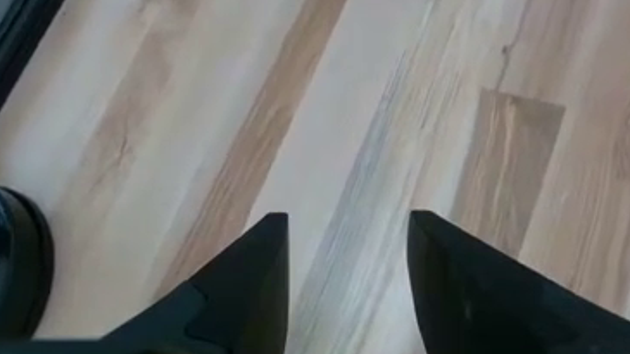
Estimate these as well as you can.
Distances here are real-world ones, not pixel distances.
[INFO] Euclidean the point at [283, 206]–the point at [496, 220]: 10.5 centimeters
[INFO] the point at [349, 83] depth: 30.4 centimeters
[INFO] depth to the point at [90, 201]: 33.5 centimeters
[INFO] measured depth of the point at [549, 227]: 24.6 centimeters
